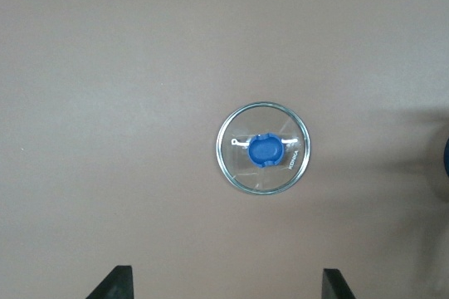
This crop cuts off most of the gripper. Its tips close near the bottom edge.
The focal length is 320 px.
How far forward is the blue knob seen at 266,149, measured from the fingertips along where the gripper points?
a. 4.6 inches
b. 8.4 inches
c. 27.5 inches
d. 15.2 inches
d. 15.2 inches
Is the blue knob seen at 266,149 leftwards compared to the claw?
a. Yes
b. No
b. No
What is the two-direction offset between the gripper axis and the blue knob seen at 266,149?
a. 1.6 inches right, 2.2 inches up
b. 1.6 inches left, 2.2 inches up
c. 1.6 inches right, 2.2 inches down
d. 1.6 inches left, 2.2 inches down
a. 1.6 inches right, 2.2 inches up
